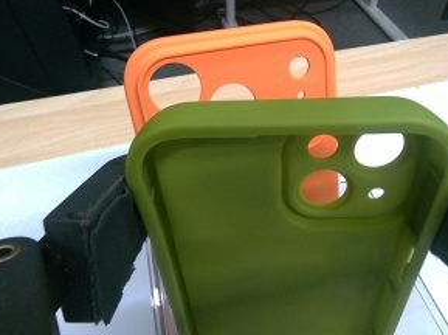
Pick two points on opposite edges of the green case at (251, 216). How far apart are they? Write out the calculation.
True span ≈ 7.1 cm
Endpoints: (143, 216), (441, 216)
Span in pixels = 441 - 143 = 298 px
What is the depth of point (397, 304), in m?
0.10
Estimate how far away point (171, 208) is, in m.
0.09
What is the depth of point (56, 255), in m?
0.06
